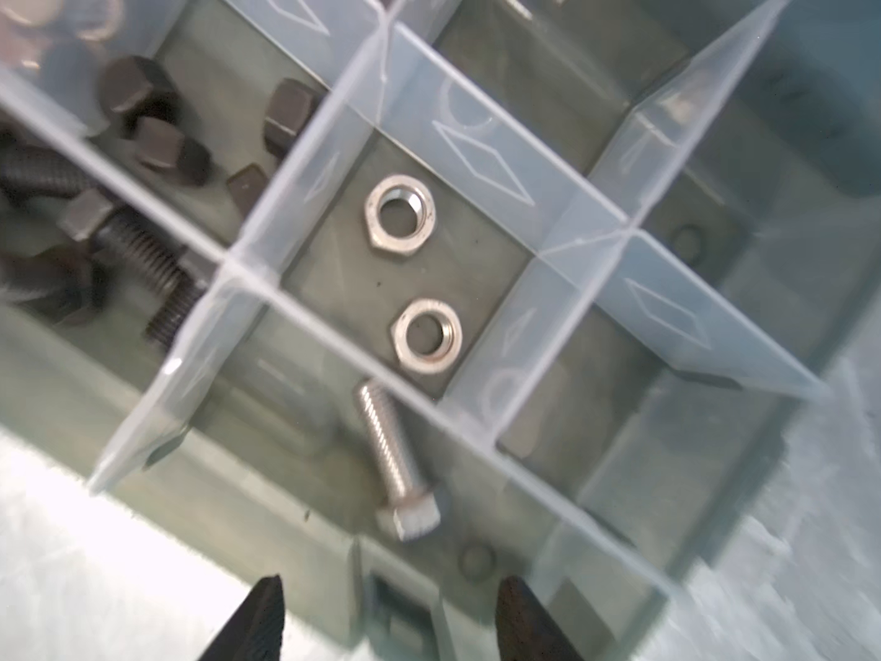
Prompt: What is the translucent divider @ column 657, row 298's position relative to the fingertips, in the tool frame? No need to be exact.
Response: Should be 8 centimetres right, 5 centimetres up and 6 centimetres forward.

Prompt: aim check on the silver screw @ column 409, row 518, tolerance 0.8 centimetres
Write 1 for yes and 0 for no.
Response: 0

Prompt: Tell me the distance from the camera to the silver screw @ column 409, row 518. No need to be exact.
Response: It's 14 centimetres away.

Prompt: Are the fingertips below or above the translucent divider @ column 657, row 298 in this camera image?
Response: In the camera image, the fingertips are below the translucent divider @ column 657, row 298.

